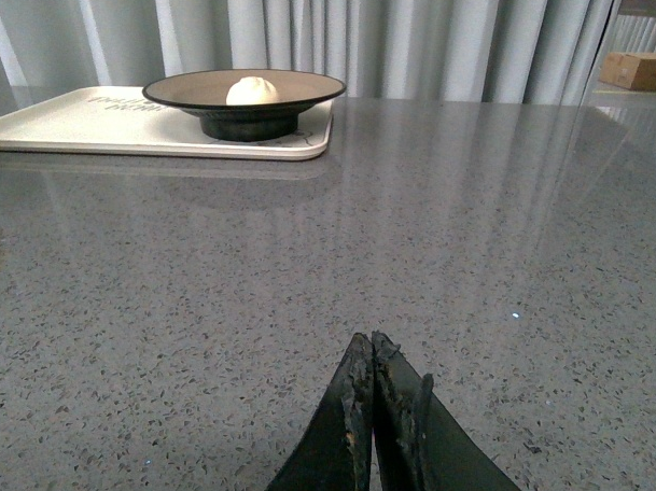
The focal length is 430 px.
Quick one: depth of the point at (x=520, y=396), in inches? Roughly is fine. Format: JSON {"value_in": 7}
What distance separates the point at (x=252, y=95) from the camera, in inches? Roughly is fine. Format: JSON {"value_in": 18}
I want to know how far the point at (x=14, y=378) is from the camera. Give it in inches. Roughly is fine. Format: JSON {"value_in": 7}
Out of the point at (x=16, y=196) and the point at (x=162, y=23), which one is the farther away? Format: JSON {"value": "point at (x=162, y=23)"}
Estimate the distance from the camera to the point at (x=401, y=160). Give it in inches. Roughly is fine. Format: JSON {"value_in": 17}
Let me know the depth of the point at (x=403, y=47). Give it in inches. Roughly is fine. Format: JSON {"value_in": 26}
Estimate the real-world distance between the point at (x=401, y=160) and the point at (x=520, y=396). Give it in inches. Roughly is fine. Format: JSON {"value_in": 12}
